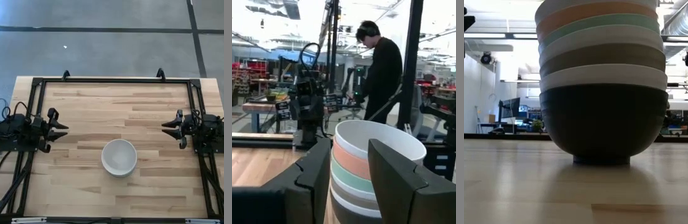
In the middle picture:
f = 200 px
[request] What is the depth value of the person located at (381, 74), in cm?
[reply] About 189.5 centimeters from the camera.
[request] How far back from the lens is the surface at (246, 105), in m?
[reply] It's about 1.697 meters away.
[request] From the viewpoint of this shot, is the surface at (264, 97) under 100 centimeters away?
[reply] No.
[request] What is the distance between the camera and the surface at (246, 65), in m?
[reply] Its depth is about 5.326 meters.
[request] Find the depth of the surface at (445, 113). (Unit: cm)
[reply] Approximately 90.3 centimeters.
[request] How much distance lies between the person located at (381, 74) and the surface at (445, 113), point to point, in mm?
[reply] They're about 1059 millimeters apart.
